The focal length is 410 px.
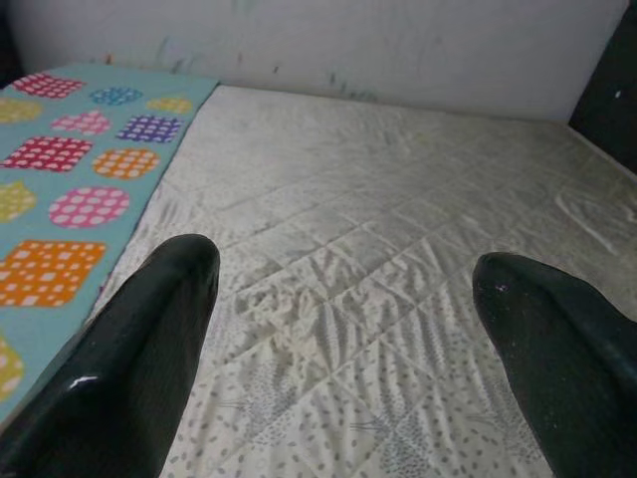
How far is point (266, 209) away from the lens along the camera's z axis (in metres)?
0.740

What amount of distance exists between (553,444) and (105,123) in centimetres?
103.1

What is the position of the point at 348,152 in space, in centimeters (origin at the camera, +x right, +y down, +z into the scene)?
(6.3, -21.2, 96.7)

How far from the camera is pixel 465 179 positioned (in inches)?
37.03

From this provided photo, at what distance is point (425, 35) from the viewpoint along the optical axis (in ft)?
3.892

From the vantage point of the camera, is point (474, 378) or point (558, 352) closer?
point (558, 352)

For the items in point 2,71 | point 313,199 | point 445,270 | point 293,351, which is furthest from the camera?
point 2,71

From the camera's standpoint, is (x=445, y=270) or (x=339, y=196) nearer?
(x=445, y=270)

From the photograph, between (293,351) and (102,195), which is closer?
(293,351)

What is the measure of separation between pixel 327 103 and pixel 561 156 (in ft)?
2.248

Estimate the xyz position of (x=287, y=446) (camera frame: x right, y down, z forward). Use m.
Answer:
(-0.036, 0.210, 0.413)

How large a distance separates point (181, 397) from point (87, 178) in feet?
2.578

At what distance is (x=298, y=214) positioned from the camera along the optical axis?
2.433 feet

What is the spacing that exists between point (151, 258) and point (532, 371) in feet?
0.265

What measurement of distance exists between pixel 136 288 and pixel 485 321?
78 millimetres

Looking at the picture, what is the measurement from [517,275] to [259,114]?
1072mm

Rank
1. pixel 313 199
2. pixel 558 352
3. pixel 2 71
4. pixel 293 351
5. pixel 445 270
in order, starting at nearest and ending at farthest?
pixel 558 352 < pixel 293 351 < pixel 445 270 < pixel 313 199 < pixel 2 71

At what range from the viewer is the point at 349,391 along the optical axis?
1.546 feet

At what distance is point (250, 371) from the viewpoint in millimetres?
475

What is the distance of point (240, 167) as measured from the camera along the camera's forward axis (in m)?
0.845

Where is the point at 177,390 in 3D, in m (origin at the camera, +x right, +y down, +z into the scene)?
(-0.028, 0.029, 0.078)

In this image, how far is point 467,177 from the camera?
95.1 centimetres

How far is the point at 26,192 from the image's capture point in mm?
686
